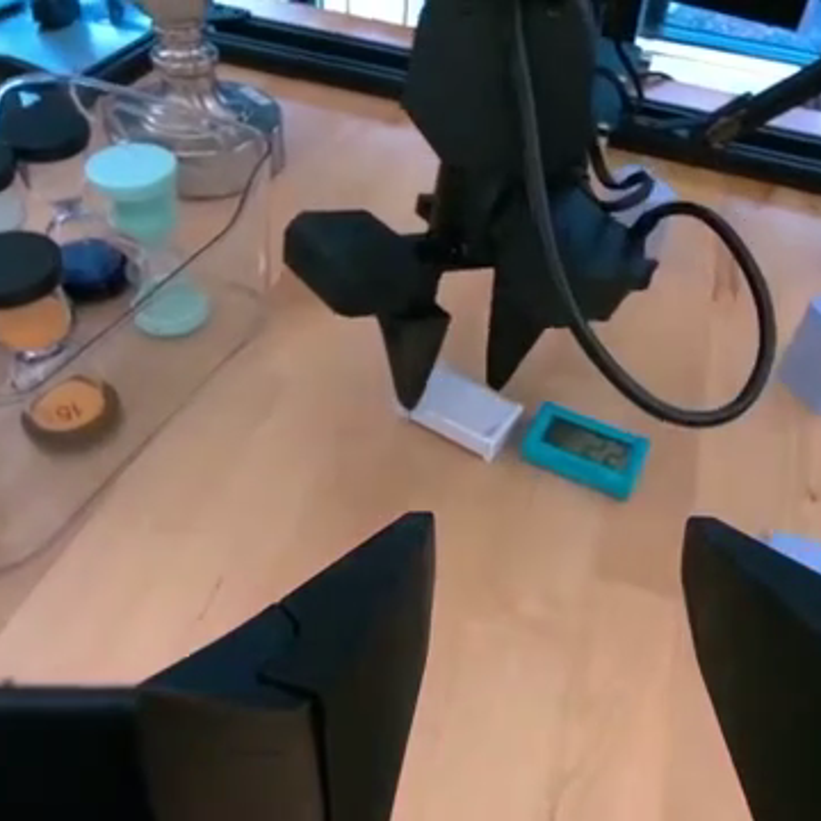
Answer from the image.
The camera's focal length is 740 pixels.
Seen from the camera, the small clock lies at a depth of 39.5cm.
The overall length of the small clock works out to 6.1cm.
